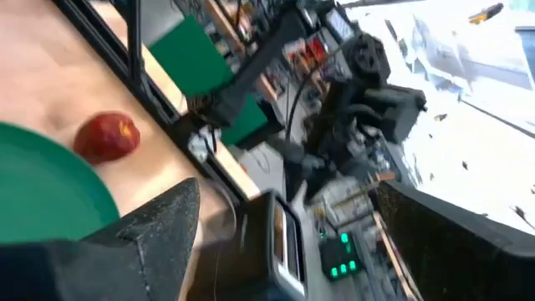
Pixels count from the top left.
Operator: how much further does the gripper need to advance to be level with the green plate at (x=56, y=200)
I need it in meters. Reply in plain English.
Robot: The forward offset of the green plate at (x=56, y=200) from the gripper's fingertips along the tool axis is 0.19m.
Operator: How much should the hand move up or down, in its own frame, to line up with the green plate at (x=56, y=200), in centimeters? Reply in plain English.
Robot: The gripper's vertical error to the green plate at (x=56, y=200), expressed in its own frame, is 11cm down.
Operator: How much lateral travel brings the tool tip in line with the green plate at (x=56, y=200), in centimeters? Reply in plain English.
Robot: The lateral offset of the green plate at (x=56, y=200) from the gripper fingertips is 26cm to the left.
